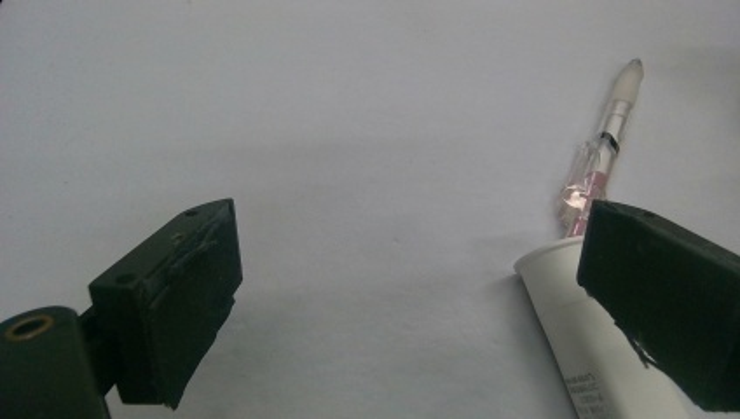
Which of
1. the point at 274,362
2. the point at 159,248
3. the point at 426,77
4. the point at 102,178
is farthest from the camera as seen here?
the point at 426,77

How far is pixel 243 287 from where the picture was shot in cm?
11.7

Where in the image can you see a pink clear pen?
(602, 149)

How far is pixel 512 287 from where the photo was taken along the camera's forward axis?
13.1 cm

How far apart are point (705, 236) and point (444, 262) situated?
117mm

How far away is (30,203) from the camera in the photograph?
0.12 m

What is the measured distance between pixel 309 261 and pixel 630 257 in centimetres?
8.8

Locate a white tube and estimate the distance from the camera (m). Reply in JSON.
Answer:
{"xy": [576, 341], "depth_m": 0.105}

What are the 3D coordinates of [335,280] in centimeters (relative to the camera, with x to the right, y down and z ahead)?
(-1.1, 2.3, 12.3)

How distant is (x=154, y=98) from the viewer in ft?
0.51

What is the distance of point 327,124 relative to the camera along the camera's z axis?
6.35 inches

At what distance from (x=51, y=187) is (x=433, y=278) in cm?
13.3

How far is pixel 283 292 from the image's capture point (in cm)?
11.8

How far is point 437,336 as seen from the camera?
0.386 ft

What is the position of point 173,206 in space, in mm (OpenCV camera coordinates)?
(-67, -1, 129)

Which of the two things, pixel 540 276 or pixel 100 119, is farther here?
pixel 100 119

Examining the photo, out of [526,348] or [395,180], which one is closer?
[526,348]

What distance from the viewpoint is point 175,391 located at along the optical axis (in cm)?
6.6

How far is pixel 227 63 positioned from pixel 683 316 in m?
0.18
